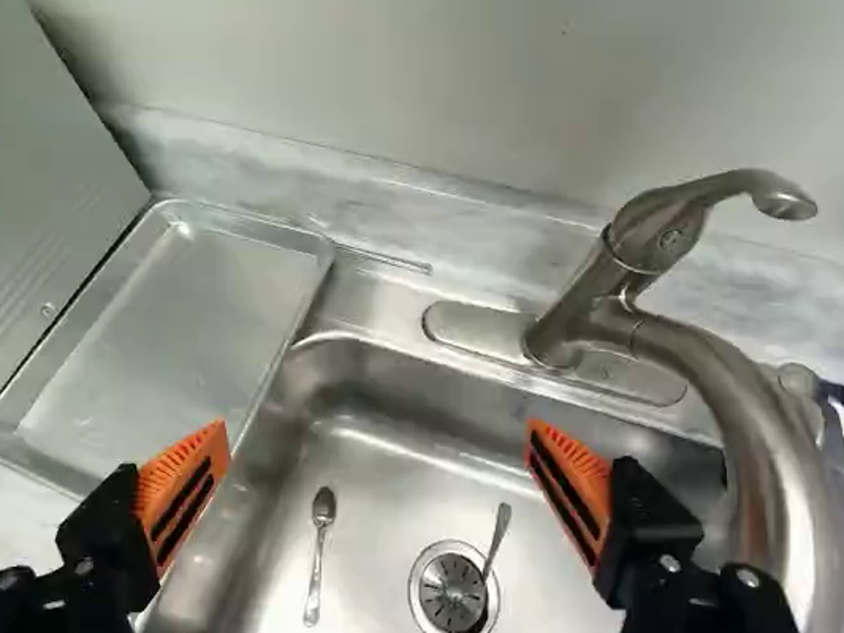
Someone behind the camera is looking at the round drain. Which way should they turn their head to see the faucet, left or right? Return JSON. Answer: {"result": "right"}
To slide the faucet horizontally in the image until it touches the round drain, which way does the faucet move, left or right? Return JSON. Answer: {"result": "left"}
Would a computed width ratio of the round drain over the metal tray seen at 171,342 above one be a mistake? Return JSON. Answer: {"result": "yes"}
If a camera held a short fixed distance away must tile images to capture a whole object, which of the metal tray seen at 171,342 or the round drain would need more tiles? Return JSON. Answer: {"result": "the metal tray"}
